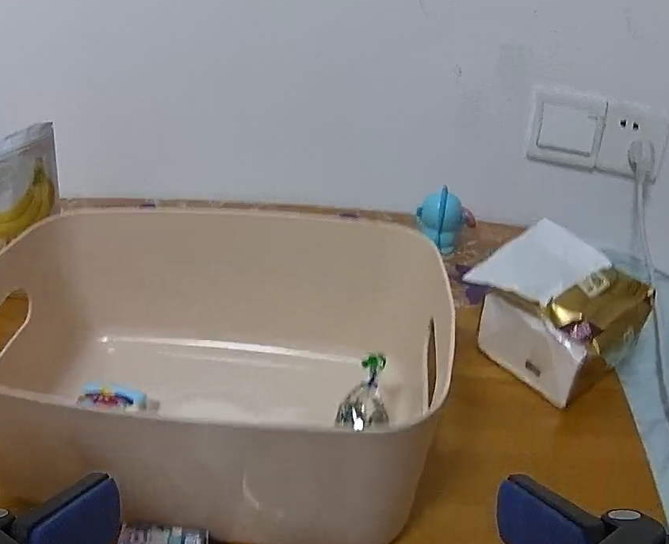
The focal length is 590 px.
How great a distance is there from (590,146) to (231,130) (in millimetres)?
424

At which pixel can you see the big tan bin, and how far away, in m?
(196,476), 0.267 m

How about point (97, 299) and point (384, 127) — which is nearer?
point (97, 299)

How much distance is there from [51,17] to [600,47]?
64.5 centimetres

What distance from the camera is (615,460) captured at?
0.381m

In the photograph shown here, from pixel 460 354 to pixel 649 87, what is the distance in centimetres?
41.3

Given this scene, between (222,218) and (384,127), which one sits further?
(384,127)

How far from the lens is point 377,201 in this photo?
71.5cm

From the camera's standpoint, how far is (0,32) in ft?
2.068

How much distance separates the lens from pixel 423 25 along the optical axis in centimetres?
60.5

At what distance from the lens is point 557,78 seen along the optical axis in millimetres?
615

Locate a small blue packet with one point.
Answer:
(114, 398)

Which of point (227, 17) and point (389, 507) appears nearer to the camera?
point (389, 507)

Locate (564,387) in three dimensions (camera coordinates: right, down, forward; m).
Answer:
(0.176, 0.084, 0.419)

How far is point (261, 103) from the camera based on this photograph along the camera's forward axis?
666mm

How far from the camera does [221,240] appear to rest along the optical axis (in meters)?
0.431

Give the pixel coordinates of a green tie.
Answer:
(373,363)

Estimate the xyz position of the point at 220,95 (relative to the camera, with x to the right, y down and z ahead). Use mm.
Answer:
(-131, -209, 664)

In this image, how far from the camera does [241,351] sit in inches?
18.20

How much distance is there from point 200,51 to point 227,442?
52.3 centimetres
